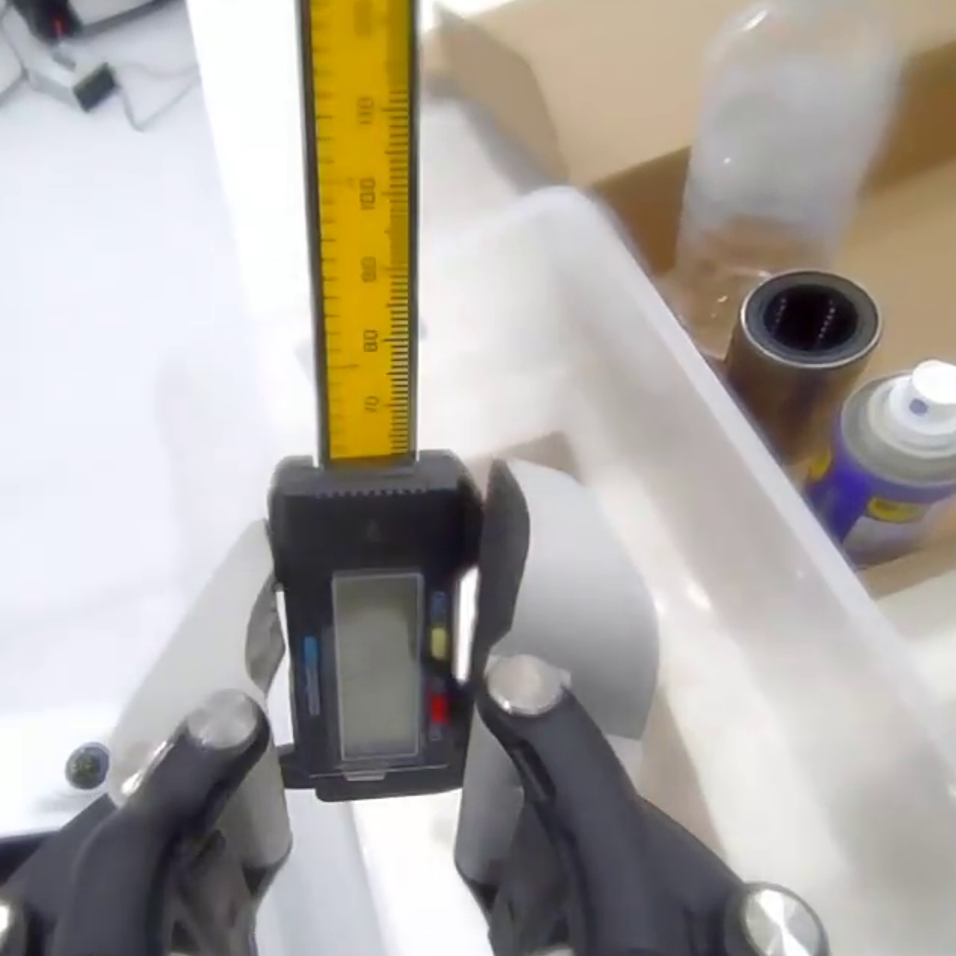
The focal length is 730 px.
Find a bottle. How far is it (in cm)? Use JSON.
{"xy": [801, 89], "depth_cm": 23.5}
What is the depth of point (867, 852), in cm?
24.9
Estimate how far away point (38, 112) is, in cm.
216.1
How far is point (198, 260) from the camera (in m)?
1.697
